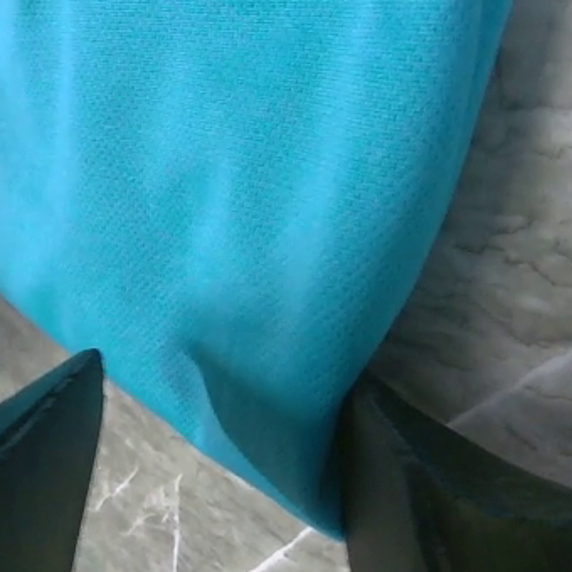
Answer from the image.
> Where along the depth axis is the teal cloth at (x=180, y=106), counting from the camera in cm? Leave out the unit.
13.0
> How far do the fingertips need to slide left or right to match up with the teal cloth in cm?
0.6 left
